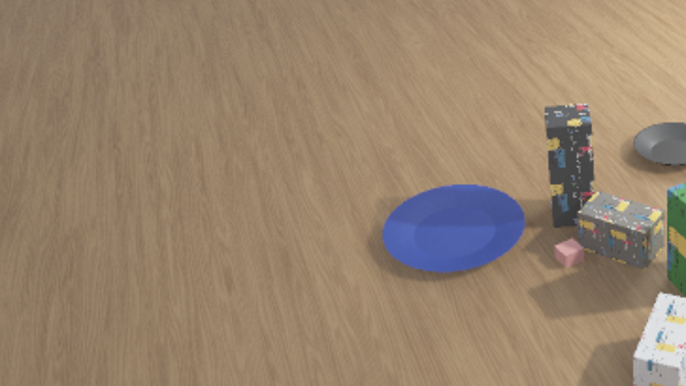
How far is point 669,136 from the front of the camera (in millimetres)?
1668

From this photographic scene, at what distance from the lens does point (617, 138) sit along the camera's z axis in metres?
1.709

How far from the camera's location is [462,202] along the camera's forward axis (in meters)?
1.618

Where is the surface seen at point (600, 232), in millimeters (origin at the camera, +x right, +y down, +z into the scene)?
(407, 64, 1413)

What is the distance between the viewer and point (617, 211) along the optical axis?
1405 mm

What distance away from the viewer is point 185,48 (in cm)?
242.5

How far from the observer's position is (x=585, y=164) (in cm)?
144.0

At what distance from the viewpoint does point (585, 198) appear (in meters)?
1.477

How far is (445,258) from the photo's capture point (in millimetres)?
1500

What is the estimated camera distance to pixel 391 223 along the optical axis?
5.225 feet

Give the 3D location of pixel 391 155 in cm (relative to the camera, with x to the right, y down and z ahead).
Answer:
(9.6, -7.5, 180.7)

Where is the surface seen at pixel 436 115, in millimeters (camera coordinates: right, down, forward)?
(197, -162, 1905)
